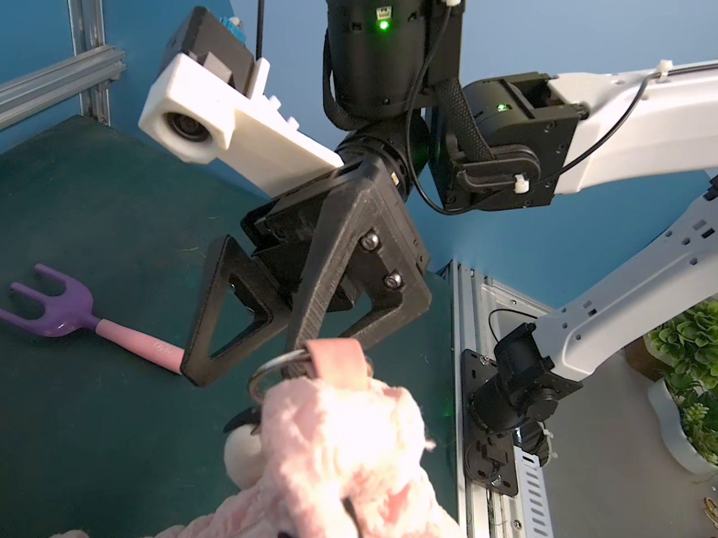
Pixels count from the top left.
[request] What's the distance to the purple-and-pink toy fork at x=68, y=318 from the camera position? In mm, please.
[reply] I'd estimate 367 mm.
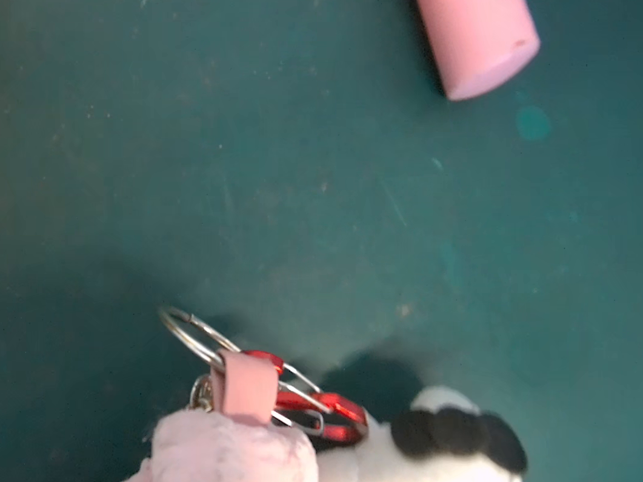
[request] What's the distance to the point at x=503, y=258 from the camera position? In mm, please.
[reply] I'd estimate 168 mm.
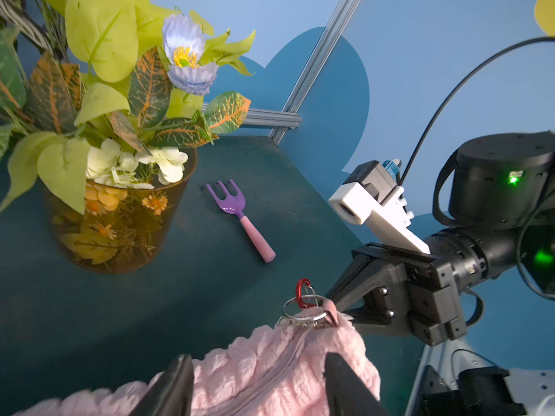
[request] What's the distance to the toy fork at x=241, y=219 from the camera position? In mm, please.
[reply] I'd estimate 467 mm.
